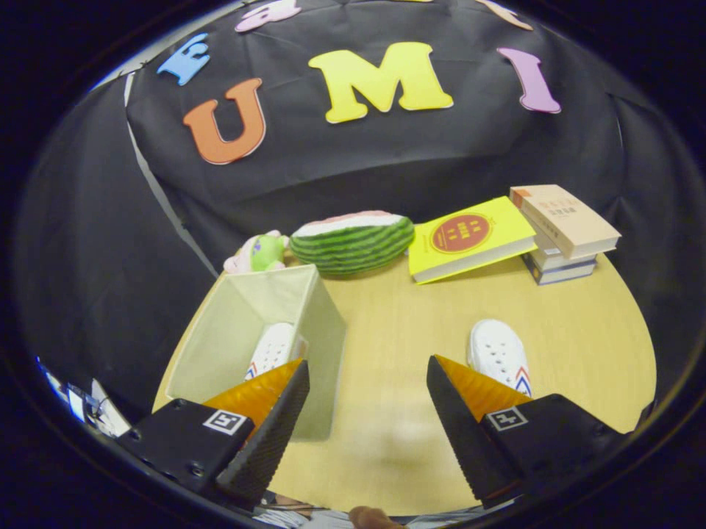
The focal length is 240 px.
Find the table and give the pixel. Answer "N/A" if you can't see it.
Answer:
(387, 353)
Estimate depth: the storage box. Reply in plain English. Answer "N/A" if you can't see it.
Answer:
The storage box has a depth from the camera of 17.4 inches.
